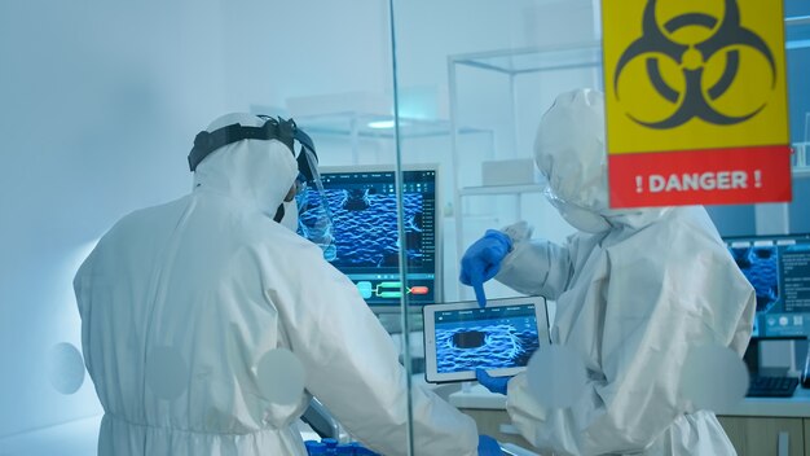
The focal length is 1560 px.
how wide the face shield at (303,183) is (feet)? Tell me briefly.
The face shield at (303,183) measures 0.6ft across.

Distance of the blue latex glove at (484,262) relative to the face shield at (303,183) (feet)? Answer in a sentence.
A string stretched from the face shield at (303,183) to the blue latex glove at (484,262) would measure 2.5ft.

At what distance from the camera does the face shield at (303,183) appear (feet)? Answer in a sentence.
The distance from the camera to the face shield at (303,183) is 11.7ft.

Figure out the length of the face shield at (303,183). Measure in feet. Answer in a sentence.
The object referred to as the face shield at (303,183) is roughly 1.2ft long.

